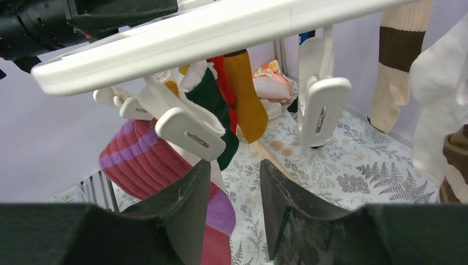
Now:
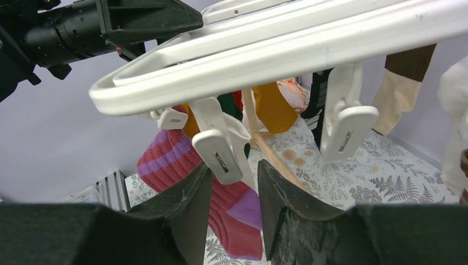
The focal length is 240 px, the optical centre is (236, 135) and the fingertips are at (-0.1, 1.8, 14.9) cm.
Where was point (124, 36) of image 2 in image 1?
[92, 22]
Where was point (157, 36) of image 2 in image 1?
[129, 22]
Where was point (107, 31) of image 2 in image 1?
[73, 17]
